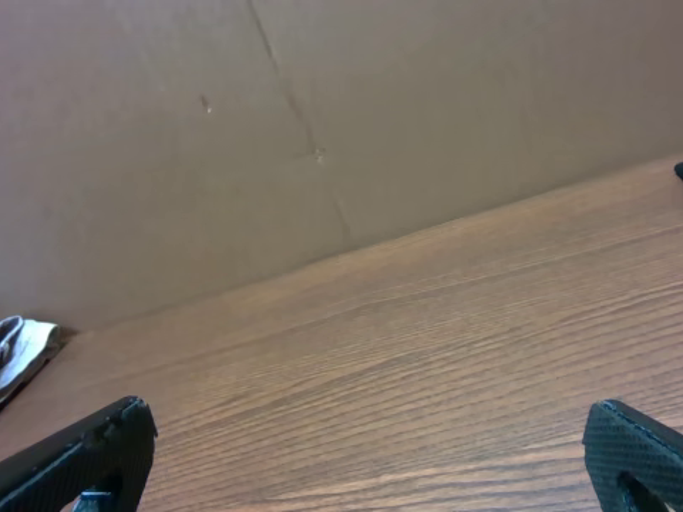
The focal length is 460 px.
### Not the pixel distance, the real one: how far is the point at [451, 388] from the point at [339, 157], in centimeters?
roughly 35.2 centimeters

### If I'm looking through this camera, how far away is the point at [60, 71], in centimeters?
roughly 57.3 centimeters

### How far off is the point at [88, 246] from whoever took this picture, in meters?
roughly 0.689 meters

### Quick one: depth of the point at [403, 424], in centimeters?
roughly 34.1 centimeters

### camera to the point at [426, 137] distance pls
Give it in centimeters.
roughly 58.4 centimeters

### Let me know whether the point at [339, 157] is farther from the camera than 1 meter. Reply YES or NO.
NO

